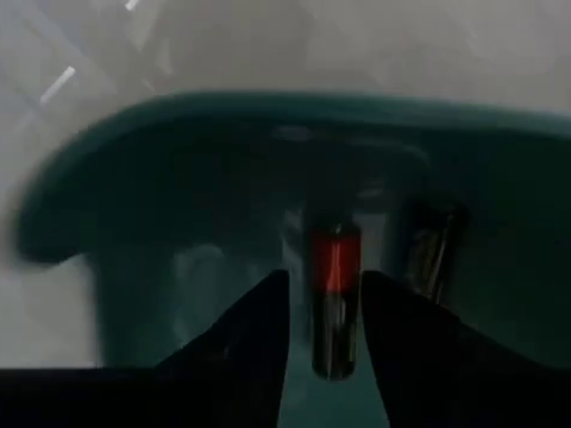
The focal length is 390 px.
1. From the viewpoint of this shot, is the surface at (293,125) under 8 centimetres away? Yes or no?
No
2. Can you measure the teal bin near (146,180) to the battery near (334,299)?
6.3 centimetres
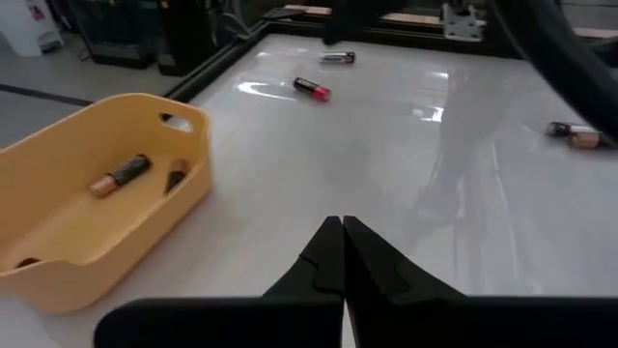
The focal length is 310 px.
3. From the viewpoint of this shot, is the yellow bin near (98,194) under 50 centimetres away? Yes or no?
Yes
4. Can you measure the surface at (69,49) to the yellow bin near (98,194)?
328.5 centimetres
